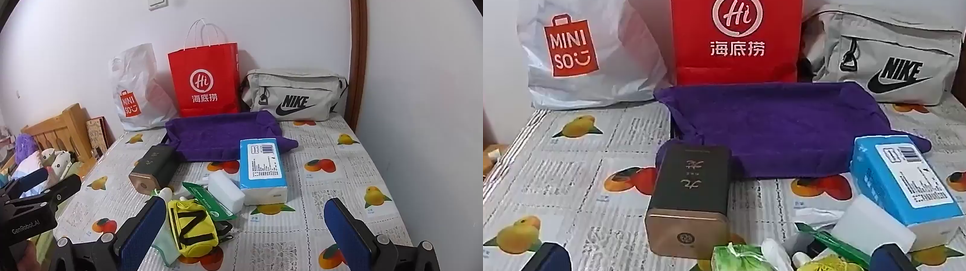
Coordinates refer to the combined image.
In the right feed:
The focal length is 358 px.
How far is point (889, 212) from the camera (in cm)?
36.7
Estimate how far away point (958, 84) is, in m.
0.79
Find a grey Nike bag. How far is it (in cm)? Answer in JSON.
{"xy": [887, 58], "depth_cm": 60.7}
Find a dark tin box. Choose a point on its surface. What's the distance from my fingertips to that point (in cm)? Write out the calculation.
Where the fingertips would meet: pixel (720, 237), depth ≈ 13.1 cm
Dark tin box: pixel (693, 200), depth ≈ 34.8 cm
Forward = object depth − fingertip depth = 34.8 − 13.1 = 21.7 cm
Right of the fingertips ≈ -2.7 cm
Down from the fingertips ≈ 2.0 cm
Total distance = √(forward² + right² + down²) = √(21.7² + (-2.7)² + 2.0²) = 22.0 cm
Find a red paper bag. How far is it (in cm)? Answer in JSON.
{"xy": [736, 14], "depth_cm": 58.2}
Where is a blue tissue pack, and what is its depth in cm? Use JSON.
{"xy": [905, 185], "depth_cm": 37.1}
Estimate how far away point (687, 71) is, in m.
0.65
